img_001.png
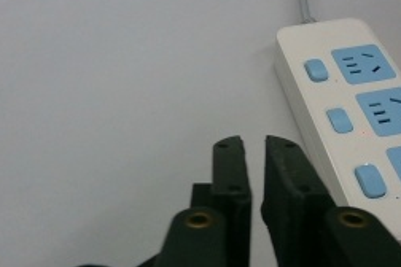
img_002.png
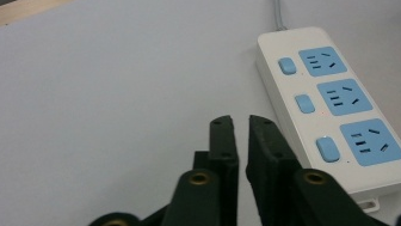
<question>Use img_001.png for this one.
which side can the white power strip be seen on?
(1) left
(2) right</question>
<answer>2</answer>
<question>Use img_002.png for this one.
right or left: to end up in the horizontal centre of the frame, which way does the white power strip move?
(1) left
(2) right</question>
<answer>1</answer>
